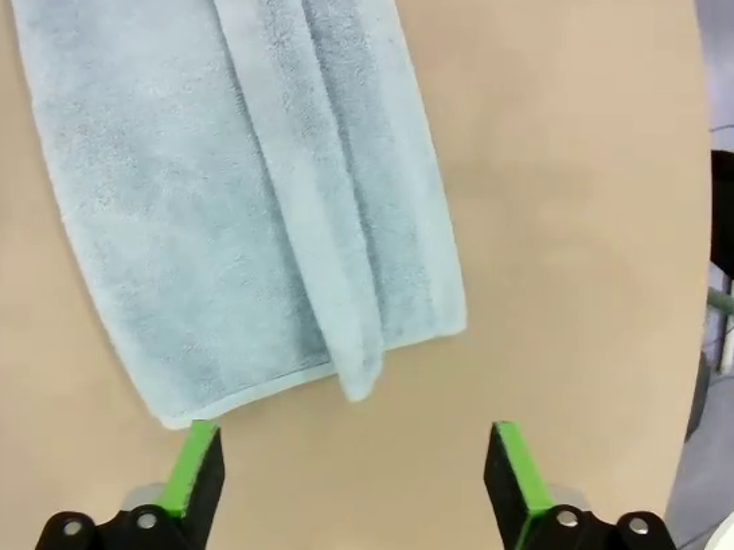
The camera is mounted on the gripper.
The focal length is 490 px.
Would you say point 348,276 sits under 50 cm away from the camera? Yes
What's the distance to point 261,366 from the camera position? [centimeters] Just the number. 24.2
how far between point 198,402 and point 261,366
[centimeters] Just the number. 4.0
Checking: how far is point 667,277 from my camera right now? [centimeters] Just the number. 28.1
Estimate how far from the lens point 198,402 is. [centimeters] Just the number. 23.9
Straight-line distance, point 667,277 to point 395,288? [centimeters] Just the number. 18.8
